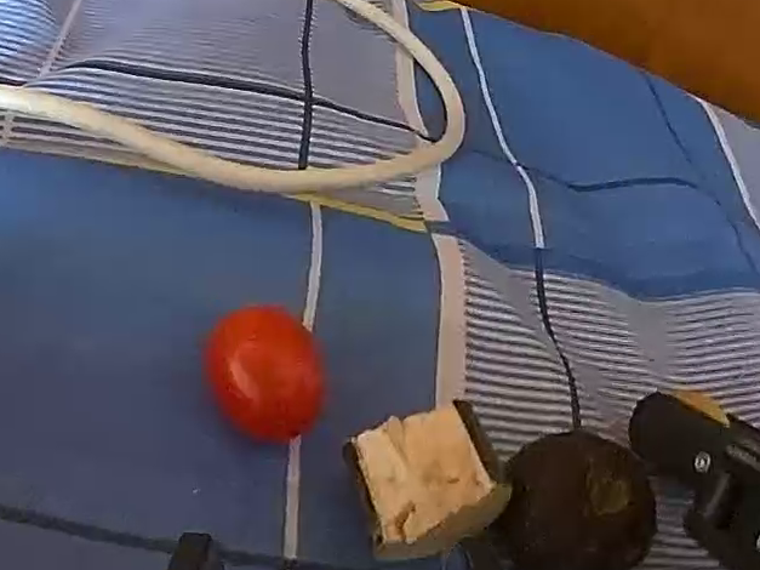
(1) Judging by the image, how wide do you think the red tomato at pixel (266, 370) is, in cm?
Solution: 2.5cm
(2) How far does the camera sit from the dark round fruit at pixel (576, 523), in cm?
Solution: Around 15.8cm.
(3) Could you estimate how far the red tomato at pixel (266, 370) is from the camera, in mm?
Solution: 161mm or so.
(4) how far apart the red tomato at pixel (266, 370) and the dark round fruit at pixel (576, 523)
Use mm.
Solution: Around 77mm, point to point.
